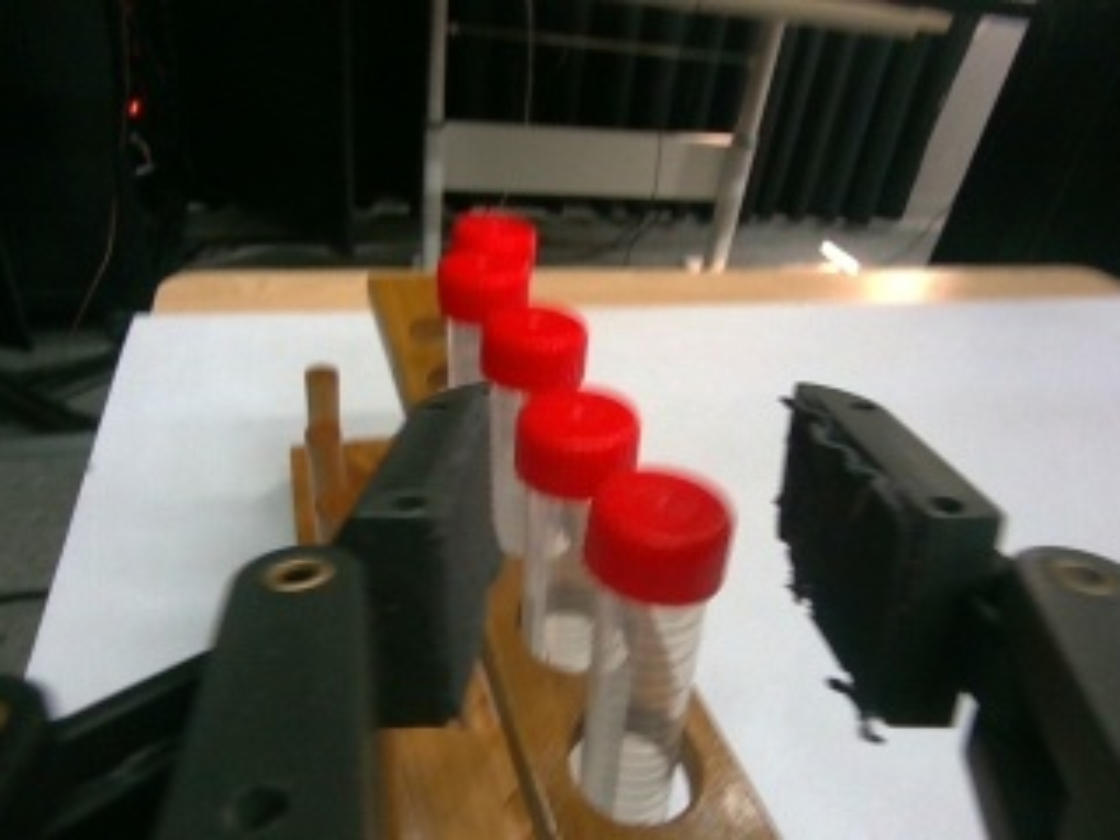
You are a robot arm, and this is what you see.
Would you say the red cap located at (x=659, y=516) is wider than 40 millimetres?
nope
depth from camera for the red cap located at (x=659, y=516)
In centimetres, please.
The red cap located at (x=659, y=516) sits about 8.9 centimetres away.
